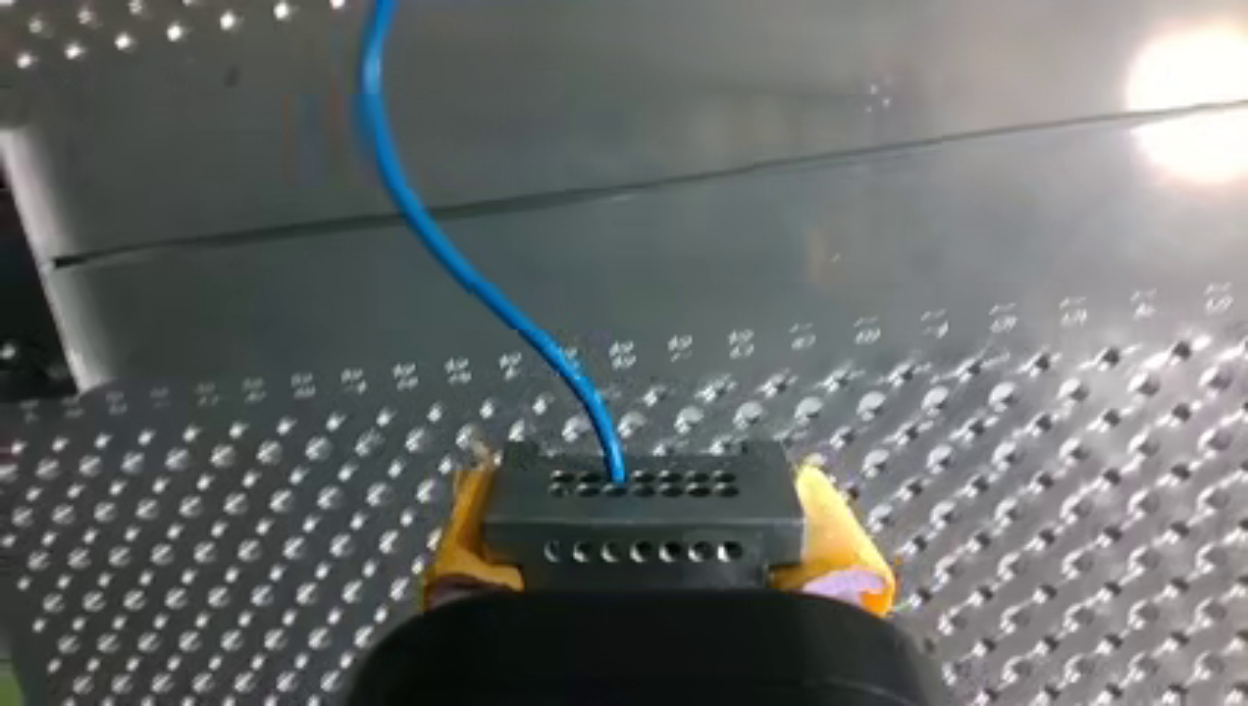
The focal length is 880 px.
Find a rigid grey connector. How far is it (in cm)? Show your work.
Position in the image: (643, 498)
Edge pixels: (484, 514), (802, 514)
Size in the image = 802 − 484 = 318 px
True size ≈ 4.0 cm
Distance from the camera = focal length × true size / size in the image = 880 × 4.0 / 318 = 11.1 cm
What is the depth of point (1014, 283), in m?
0.269
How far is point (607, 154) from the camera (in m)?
0.279
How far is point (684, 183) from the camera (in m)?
0.278
